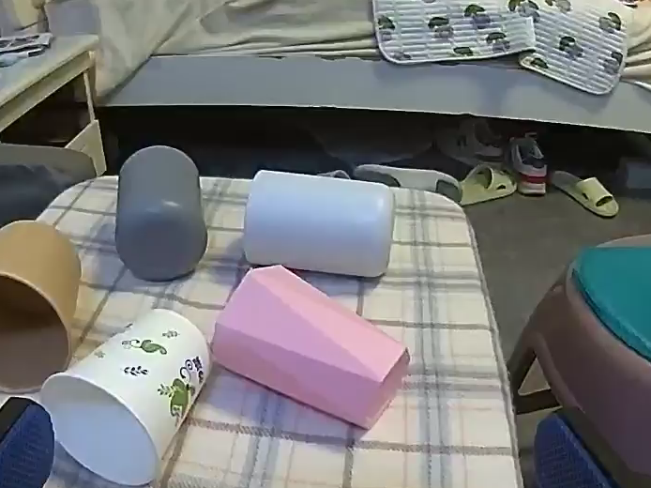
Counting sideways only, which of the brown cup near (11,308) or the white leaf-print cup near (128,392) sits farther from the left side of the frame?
The white leaf-print cup
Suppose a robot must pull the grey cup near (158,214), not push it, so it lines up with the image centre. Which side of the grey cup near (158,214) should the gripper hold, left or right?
Right
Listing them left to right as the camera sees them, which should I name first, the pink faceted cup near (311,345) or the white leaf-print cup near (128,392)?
The white leaf-print cup
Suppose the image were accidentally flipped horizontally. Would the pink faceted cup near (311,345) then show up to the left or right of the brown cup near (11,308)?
Left
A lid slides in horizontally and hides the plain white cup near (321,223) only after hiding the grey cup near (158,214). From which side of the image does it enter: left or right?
Left
